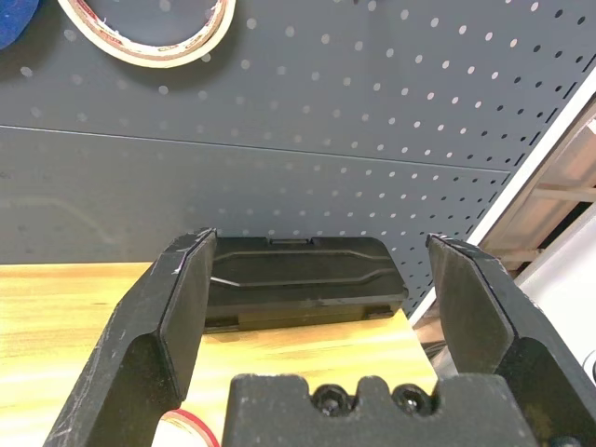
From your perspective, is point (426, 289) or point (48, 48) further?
point (426, 289)

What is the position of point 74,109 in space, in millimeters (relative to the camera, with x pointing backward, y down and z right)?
(-236, -75, -139)

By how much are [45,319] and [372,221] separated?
0.30 metres

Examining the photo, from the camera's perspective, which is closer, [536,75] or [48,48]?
[48,48]

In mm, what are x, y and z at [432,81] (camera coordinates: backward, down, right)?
(-291, -114, 114)

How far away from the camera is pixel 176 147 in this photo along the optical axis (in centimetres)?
27.1

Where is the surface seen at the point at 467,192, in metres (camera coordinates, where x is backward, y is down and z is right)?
(-0.388, -0.034, 0.188)

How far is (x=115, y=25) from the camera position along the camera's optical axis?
0.681ft

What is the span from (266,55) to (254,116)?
4.4cm

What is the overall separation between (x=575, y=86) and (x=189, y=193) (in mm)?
359

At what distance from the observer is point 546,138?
36.6cm

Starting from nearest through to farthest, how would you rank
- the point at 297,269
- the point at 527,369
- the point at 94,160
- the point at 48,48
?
the point at 527,369 < the point at 48,48 < the point at 94,160 < the point at 297,269

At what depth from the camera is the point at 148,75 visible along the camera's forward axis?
0.23 metres

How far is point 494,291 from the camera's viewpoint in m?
0.09

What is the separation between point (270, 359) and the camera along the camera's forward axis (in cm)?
29.4

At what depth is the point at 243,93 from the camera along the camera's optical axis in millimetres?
258

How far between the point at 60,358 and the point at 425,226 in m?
0.36

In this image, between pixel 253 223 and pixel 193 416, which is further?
pixel 253 223

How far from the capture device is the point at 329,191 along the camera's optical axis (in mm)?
336

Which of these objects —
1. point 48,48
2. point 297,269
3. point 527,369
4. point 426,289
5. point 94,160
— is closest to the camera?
point 527,369

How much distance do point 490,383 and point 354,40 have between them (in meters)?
0.24

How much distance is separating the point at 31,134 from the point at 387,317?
32.1cm

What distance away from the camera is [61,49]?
21.2 centimetres
